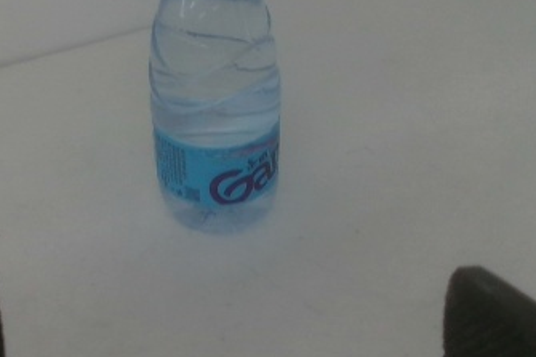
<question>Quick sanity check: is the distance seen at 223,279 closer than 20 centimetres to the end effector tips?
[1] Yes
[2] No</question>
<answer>2</answer>
